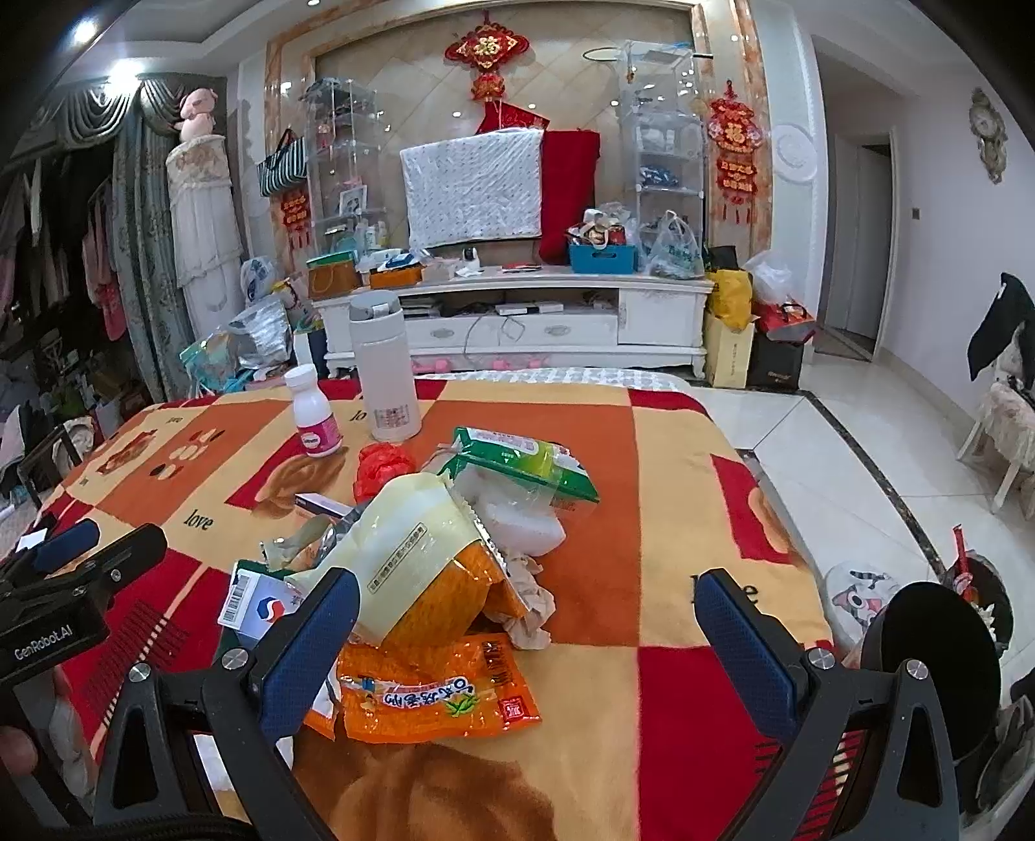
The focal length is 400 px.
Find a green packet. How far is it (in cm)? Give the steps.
Pixel: (518, 466)
Edge pixels: (518, 484), (528, 438)
Span in pixels = √((528 − 518)² + (484 − 438)²) = 47 px
Physical span ≈ 3.0 cm
Distance from the camera = focal length × physical span ÷ span in pixels = 400 × 3.0 ÷ 47 = 25.5 cm
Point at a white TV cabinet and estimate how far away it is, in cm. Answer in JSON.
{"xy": [518, 317], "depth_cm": 173.3}
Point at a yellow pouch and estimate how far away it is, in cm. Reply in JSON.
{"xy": [421, 557], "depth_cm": 17.4}
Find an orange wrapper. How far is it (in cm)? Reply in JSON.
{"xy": [440, 693], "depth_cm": 19.2}
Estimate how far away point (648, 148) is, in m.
1.33
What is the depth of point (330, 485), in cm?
39.5
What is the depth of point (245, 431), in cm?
51.6
